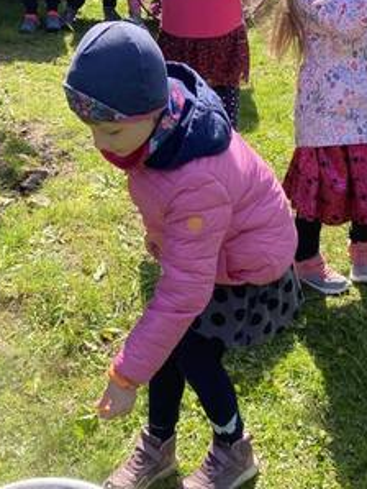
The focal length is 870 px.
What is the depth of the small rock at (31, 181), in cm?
478.9
